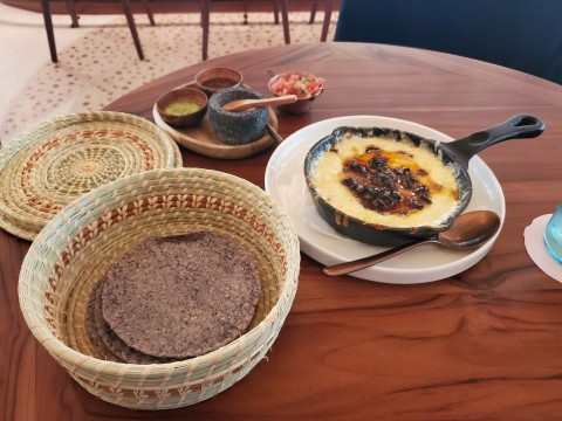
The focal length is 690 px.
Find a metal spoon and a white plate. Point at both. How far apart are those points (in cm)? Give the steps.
Metal spoon: pixel (450, 239), depth ≈ 68.9 cm
White plate: pixel (351, 249), depth ≈ 68.8 cm
Offset in the image plane ≈ 9.9 cm
Depth offset = 68.9 − 68.8 = 0.1 cm
Distance = √(offset in the image plane² + depth offset²) = √(9.9² + 0.1²) = 9.9 cm
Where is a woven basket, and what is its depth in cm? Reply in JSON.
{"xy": [120, 232], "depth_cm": 66.1}
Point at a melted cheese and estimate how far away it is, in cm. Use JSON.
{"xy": [416, 158], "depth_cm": 76.8}
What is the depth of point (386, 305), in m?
0.647
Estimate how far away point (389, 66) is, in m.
0.991
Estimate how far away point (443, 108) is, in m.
0.907
